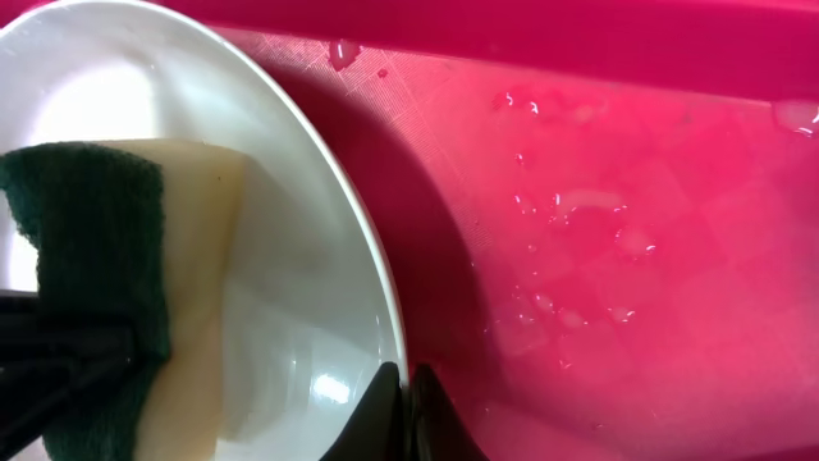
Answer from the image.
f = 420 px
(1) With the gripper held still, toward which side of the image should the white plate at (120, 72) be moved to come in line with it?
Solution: right
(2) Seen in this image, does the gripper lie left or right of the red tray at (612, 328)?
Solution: left
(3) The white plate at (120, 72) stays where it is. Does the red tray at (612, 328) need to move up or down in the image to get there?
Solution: up
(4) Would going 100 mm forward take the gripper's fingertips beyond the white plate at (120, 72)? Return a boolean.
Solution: true
